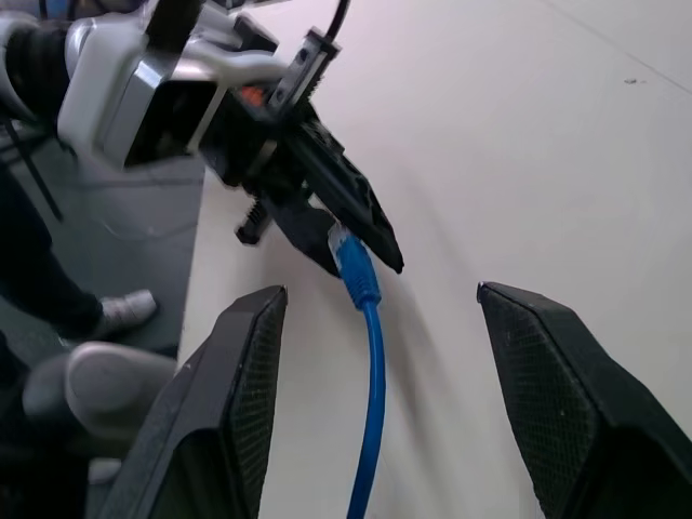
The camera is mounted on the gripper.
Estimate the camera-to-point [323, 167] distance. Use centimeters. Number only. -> 18.1
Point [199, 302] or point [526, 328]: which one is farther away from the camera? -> point [199, 302]
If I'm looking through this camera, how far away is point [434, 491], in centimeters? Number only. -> 16.9
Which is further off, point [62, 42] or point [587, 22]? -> point [587, 22]
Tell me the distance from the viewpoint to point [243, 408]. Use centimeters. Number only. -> 6.4
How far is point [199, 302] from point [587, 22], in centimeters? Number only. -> 47.1
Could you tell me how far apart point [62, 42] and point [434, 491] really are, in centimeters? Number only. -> 30.3
